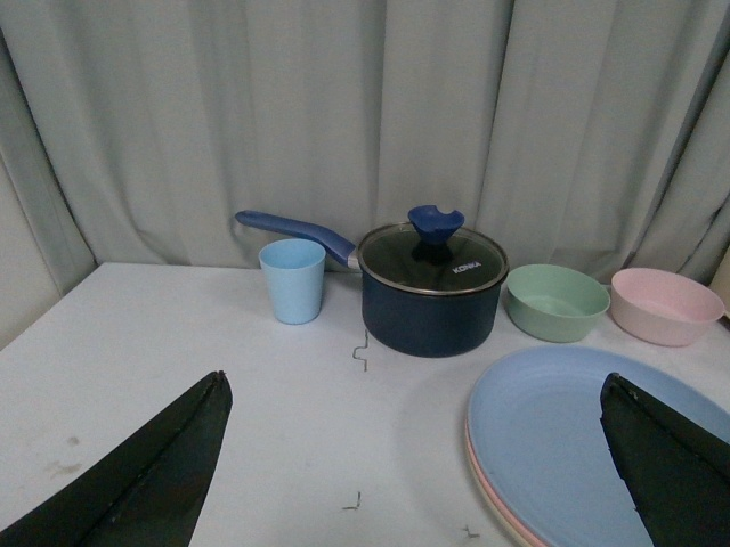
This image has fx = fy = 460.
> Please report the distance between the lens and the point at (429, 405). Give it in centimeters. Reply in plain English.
The depth of the point at (429, 405) is 44.5 centimeters.
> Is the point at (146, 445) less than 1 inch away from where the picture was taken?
no
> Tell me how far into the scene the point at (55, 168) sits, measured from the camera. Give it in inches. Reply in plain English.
From the viewpoint of this photo, the point at (55, 168) is 22.2 inches away.
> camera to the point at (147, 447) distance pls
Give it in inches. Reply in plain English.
From the lens, the point at (147, 447) is about 2.9 inches away.
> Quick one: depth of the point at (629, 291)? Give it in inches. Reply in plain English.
The range from the camera to the point at (629, 291) is 23.3 inches.
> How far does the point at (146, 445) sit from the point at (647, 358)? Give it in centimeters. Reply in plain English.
In the real scene, the point at (647, 358) and the point at (146, 445) are separated by 57.0 centimeters, point to point.
